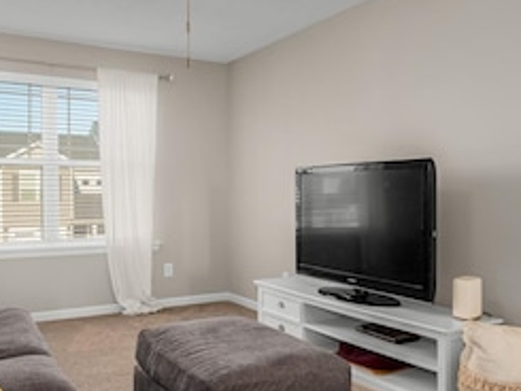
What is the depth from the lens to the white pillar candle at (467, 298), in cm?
281.8
